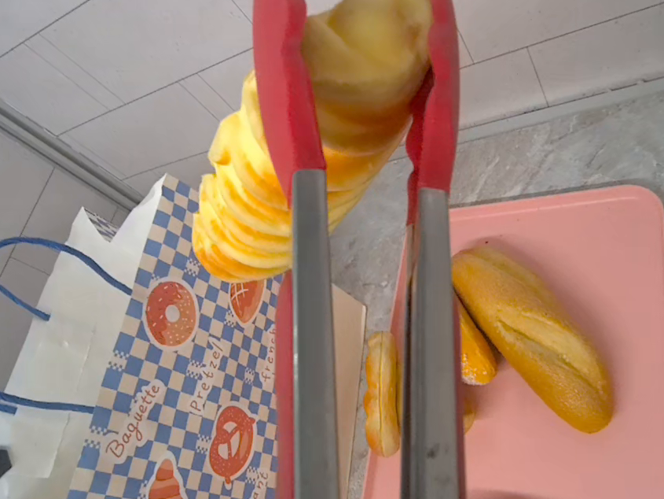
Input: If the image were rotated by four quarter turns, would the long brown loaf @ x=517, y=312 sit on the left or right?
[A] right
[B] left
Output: [A]
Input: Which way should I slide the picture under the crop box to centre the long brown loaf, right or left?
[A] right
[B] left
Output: [B]
